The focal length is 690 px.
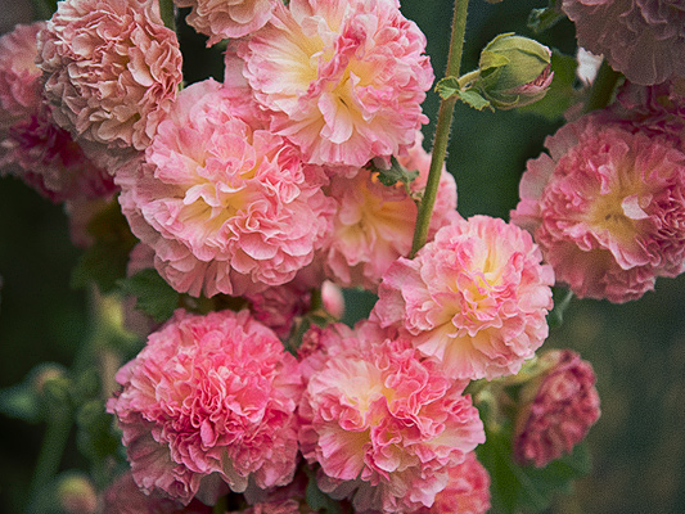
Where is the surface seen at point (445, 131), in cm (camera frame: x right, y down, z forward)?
(6, -7, 41)

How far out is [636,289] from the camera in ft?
1.41

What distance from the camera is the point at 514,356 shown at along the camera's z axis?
0.39 metres

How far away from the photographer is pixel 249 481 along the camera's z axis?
430 millimetres

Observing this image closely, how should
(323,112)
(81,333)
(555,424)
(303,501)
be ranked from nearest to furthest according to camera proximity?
(323,112), (303,501), (555,424), (81,333)

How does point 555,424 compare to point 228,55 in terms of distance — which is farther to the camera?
point 555,424

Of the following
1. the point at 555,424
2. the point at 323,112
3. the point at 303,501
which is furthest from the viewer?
the point at 555,424

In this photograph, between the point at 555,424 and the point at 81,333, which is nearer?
the point at 555,424

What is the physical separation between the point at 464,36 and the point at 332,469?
0.26m

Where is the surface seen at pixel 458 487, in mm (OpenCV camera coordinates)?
(77, 153, 464)

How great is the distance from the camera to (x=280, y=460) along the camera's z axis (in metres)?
0.41

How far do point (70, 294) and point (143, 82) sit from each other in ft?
2.32

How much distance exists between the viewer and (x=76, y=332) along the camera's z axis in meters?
1.01

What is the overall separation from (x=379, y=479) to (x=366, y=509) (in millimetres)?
44

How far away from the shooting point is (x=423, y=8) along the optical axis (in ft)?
1.57

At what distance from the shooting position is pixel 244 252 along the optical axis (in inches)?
15.5

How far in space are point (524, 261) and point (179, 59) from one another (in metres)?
0.23

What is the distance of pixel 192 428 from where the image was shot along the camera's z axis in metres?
0.40

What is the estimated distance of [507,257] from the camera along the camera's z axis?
0.39 meters

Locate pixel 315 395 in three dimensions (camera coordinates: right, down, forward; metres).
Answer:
(-0.02, 0.08, 0.40)

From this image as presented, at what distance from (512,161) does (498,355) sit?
1.38 ft

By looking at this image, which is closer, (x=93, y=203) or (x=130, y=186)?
(x=130, y=186)

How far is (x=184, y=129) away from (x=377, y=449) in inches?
8.2
